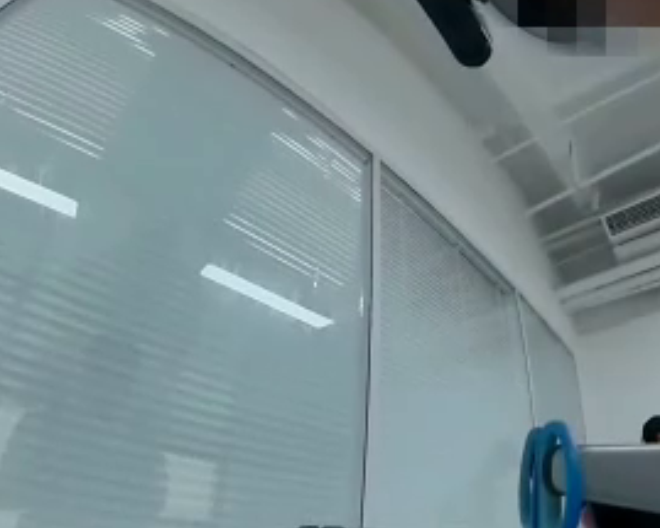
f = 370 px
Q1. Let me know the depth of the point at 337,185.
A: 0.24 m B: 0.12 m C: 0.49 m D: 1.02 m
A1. D

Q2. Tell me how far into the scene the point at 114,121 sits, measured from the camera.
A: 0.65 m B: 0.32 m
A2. A

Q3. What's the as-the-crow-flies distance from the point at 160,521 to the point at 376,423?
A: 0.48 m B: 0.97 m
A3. A

